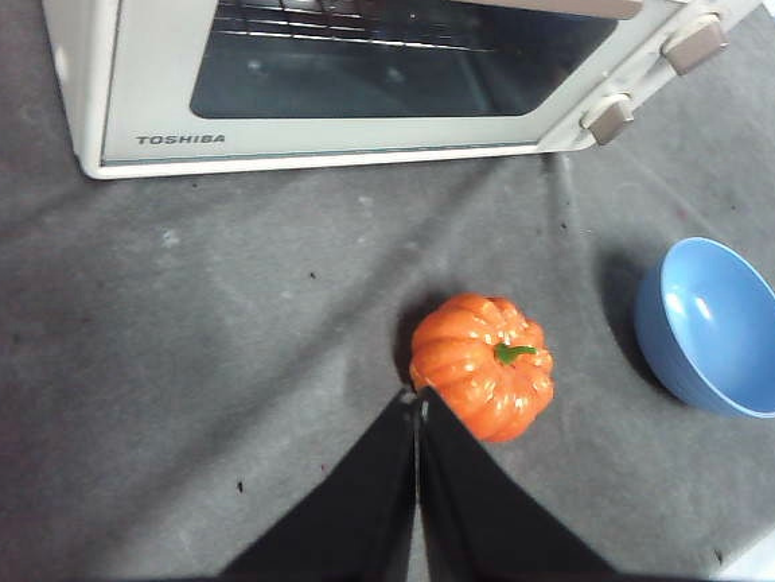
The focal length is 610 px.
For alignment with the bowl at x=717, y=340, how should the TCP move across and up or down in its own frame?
right by 0.241 m, down by 0.162 m
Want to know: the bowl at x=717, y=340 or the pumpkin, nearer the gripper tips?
pumpkin
